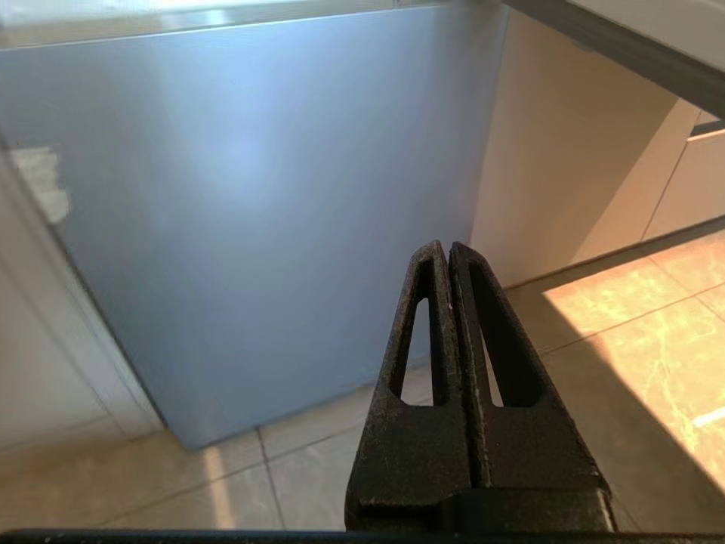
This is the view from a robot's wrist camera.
1. Distance to the spot at pixel (522, 108) exceeds distance to the spot at pixel (195, 116) by how much? Tell me briefly.
Something like 10.3 in.
2. Is the spot at pixel (339, 366) farther from the camera than the spot at pixel (452, 60)? Write 1 for yes and 0 for no.
1
3. Guess how far the spot at pixel (714, 418) is from the lens. Tell me briefly.
Its depth is about 40.4 in.
4. Looking at this photo, would you say the spot at pixel (603, 196) is nearer to the camera than the spot at pixel (305, 99)? Write 1 for yes and 0 for no.
0
5. How much is the distance from the spot at pixel (603, 196) to the spot at pixel (522, 108)? Tell me briefly.
About 16.0 in, straight-line.
6. I'm wondering how far the spot at pixel (305, 99) is from the spot at pixel (714, 418). Tell me briefly.
I'd say 43.8 in.
